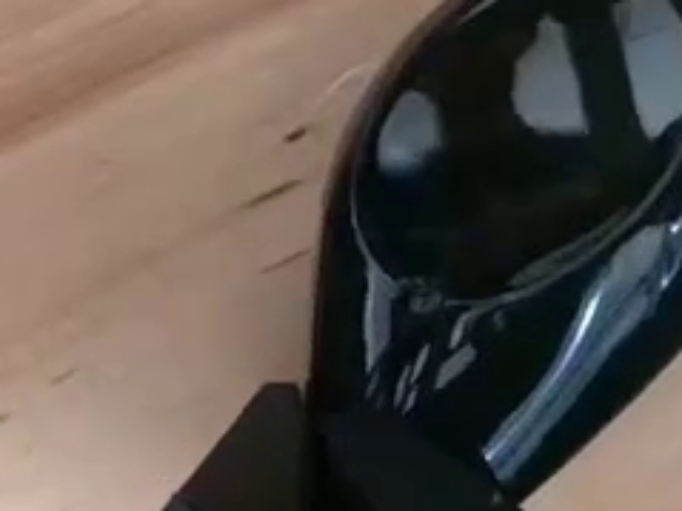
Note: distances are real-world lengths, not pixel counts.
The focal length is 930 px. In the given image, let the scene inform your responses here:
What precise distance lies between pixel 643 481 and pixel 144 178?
0.256 ft

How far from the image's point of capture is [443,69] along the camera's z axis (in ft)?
0.321

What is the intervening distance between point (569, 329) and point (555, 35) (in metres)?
0.031

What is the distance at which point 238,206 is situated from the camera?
102 millimetres

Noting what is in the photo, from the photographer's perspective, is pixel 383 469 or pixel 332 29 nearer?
pixel 383 469

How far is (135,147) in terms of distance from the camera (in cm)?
9.7

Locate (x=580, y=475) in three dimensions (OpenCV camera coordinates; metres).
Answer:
(0.031, 0.029, 0.124)

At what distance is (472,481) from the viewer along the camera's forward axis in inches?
3.16

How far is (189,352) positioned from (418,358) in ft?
0.083

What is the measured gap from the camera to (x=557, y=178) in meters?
0.101

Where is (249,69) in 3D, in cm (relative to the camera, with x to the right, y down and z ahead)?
(-1.0, -2.0, 10.0)

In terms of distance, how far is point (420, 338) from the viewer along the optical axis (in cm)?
10.0

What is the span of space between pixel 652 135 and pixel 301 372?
0.151 feet

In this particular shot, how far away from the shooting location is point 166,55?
0.096 m

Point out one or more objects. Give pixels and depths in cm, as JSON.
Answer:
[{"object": "teardrop plate", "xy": [560, 178], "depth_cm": 10.1}]

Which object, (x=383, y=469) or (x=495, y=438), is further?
(x=495, y=438)

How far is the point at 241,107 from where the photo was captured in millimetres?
100
